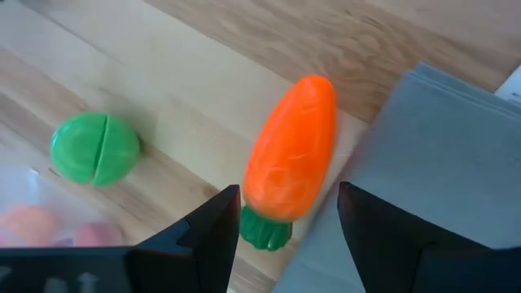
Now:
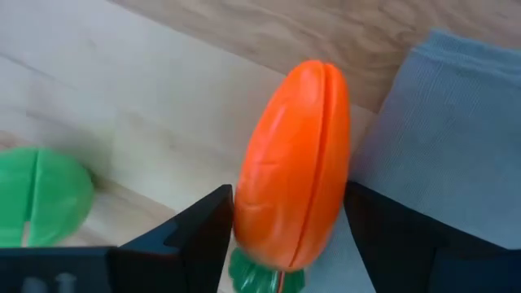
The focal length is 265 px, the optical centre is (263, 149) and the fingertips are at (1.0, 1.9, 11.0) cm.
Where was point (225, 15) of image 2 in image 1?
[246, 31]
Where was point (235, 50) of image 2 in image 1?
[253, 57]
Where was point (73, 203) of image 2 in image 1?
[125, 154]
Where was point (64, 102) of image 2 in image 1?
[127, 82]
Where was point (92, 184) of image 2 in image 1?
[139, 145]
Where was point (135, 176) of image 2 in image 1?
[172, 144]
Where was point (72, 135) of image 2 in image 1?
[130, 107]
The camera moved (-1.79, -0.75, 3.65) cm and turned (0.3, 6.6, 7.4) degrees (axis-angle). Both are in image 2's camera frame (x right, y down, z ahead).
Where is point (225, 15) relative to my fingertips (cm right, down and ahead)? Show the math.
Same point in image 1: (246, 31)
Lens distortion: small
With the camera's turn undone = (246, 31) rotated by (-0.3, -6.6, -7.4) degrees = (200, 36)
Shift in x = 200 − 225 = -25 px
Pixels from centre = 200 − 263 = -63 px
Depth = (focal length × move right − pixels from centre × move ahead) ÷ shift = (265 × (-1.79) − (-63) × 3.65) ÷ (-25) = (-474.35 − (-229.95)) ÷ (-25) = -244.4 ÷ (-25) = 9.8 cm
Right of the camera = (x − centre x) × depth ÷ focal length = (225 − 263) × 9.8 ÷ 265 = -1.4 cm
Down from the camera = (y − centre y) × depth ÷ focal length = (15 − 149) × 9.8 ÷ 265 = -5.0 cm
From the fingertips = (right, down, depth) − fingertips = (-1.4, -5.0, 9.8) − (1.0, 1.9, 11.0) = (-2.4, -6.9, -1.2) cm
Between the fingers? no
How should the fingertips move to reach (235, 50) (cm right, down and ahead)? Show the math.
Same point in image 1: (253, 57)
Lens distortion: small
With the camera's turn undone = (253, 57) rotated by (-0.3, -6.6, -7.4) degrees = (210, 61)
Shift in x = 210 − 235 = -25 px
Pixels from centre = 210 − 263 = -53 px
Depth = (focal length × move right − pixels from centre × move ahead) ÷ shift = (265 × (-1.79) − (-53) × 3.65) ÷ (-25) = (-474.35 − (-193.45)) ÷ (-25) = -280.9 ÷ (-25) = 11.2 cm
Right of the camera = (x − centre x) × depth ÷ focal length = (235 − 263) × 11.2 ÷ 265 = -1.2 cm
Down from the camera = (y − centre y) × depth ÷ focal length = (50 − 149) × 11.2 ÷ 265 = -4.2 cm
From the fingertips = (right, down, depth) − fingertips = (-1.2, -4.2, 11.2) − (1.0, 1.9, 11.0) = (-2.2, -6.1, 0.2) cm
Between the fingers? no
